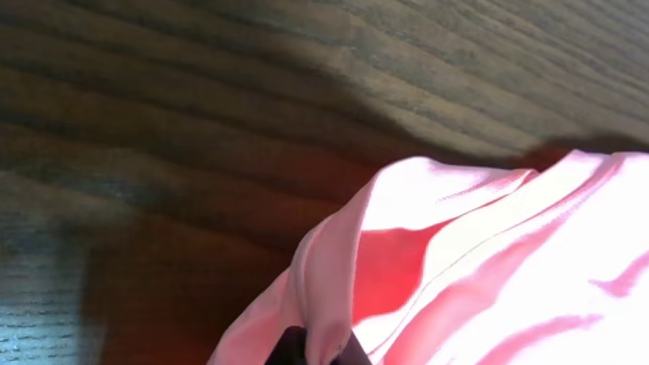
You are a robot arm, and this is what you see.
Question: Which has more distance from the camera: the spot at pixel (550, 92) or the spot at pixel (223, 266)?
Answer: The spot at pixel (550, 92)

Question: What's the distance to the spot at pixel (103, 6) from the camera position in inches? Round it.
Answer: Around 4in

Question: How much further away from here is the spot at pixel (165, 273) than the spot at pixel (20, 123) in inches? Round it.
Answer: Around 1in

Question: From this vantage point, how far off is the spot at pixel (64, 120) in inches? Round it.
Answer: Around 4in

